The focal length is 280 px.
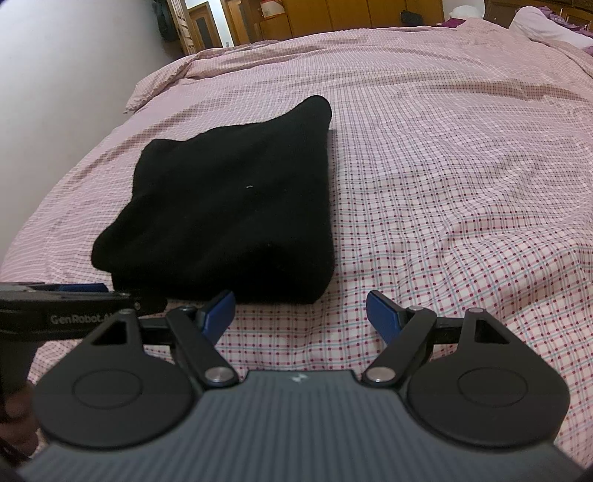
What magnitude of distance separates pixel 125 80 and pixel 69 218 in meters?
2.34

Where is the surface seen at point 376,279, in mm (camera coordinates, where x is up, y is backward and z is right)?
(-32, -181, 52)

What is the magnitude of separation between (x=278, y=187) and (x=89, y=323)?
164 millimetres

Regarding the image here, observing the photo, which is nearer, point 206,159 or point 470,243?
point 470,243

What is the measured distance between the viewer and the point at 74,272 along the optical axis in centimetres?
26.2

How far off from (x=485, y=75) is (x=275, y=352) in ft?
2.05

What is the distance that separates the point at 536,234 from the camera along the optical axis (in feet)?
0.52

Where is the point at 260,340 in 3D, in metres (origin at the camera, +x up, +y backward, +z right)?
(-0.070, -0.168, -0.026)

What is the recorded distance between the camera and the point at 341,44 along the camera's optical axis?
2.924 feet

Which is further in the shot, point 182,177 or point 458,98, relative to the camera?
point 458,98

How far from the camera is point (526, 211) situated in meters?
0.18

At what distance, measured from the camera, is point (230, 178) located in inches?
8.81

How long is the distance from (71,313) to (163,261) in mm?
79

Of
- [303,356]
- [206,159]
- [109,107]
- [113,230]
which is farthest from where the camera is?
[109,107]

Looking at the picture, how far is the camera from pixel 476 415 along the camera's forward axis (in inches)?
1.50

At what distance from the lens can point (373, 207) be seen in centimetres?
22.7

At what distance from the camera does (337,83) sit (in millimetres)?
488

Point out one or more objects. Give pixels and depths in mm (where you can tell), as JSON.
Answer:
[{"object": "white wall", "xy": [55, 74]}, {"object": "bedspread", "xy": [463, 185], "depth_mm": 218}]
